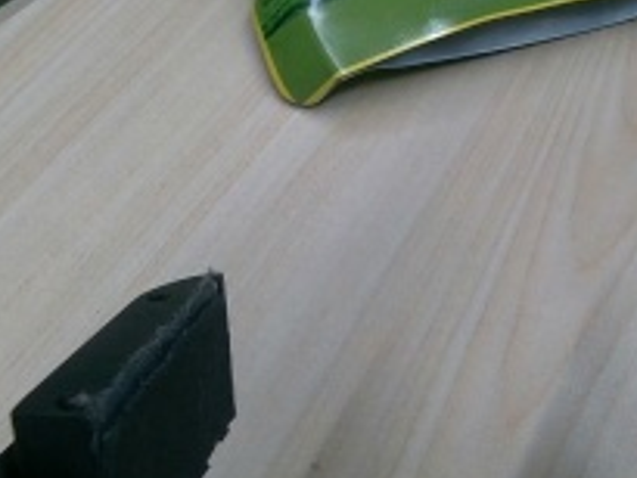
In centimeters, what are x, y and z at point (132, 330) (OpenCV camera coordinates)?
(-2.1, 1.0, 8.0)

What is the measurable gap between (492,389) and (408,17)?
9.0cm

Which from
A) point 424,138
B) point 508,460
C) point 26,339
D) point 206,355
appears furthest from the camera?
point 424,138

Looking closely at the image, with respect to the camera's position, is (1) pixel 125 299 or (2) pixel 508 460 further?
(1) pixel 125 299

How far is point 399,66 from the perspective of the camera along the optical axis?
0.548ft

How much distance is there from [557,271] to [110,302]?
95mm

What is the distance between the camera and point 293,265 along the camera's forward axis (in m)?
0.15

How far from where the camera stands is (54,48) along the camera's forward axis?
0.614 feet

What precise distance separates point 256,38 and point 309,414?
103 mm

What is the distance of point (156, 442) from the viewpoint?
7.5 cm

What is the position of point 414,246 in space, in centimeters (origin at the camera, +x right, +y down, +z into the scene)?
(2.2, 0.2, 14.9)

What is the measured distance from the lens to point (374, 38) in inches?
6.36

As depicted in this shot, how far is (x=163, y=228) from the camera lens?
0.512ft

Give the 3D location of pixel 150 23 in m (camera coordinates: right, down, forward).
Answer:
(-0.043, -0.057, 0.191)

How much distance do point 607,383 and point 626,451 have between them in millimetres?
14

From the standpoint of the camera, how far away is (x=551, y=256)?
0.14 meters

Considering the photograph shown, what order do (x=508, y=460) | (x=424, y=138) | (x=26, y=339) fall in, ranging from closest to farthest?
(x=508, y=460) < (x=26, y=339) < (x=424, y=138)

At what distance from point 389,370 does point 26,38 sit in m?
0.13

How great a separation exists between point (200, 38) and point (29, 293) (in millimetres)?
79

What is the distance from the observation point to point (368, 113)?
0.557ft

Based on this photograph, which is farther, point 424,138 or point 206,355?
point 424,138

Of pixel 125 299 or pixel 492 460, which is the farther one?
pixel 125 299

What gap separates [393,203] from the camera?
15.5cm
